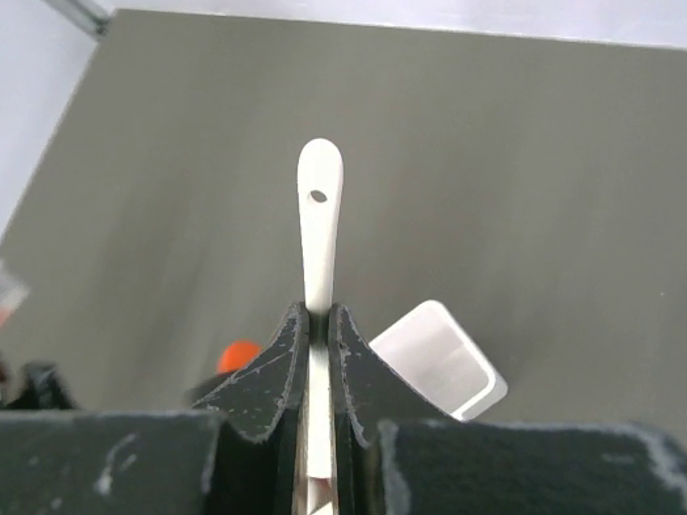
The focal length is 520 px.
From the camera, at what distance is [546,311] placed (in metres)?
0.33

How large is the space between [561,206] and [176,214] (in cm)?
33.5

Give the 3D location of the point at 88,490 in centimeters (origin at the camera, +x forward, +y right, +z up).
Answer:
(3.1, -1.5, -1.4)

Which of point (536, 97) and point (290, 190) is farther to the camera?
point (290, 190)

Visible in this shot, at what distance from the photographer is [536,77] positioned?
375 mm

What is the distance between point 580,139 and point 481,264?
0.356 ft

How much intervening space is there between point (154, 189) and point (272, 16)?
20.8cm

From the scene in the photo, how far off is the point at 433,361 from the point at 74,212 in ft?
1.38

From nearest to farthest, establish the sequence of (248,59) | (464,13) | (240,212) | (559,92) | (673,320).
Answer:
(673,320) < (559,92) < (464,13) < (240,212) < (248,59)

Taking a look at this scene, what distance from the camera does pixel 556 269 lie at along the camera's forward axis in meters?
0.33

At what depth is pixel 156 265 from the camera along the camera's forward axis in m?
0.47

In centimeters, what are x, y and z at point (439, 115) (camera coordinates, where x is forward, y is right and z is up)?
(39.9, 7.5, 11.1)

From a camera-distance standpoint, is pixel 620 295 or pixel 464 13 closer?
pixel 620 295

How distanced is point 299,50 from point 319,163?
40.4cm

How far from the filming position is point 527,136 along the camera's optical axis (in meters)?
0.37

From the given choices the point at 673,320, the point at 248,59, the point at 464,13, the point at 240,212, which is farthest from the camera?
the point at 248,59

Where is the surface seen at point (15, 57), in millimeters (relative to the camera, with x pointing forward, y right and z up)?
(598, -395, 241)

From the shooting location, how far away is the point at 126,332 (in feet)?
1.53

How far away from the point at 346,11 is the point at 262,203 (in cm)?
18.6

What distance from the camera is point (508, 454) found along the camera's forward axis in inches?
1.29

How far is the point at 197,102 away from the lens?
51.4cm

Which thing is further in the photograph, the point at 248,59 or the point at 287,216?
the point at 248,59

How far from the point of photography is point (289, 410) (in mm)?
77
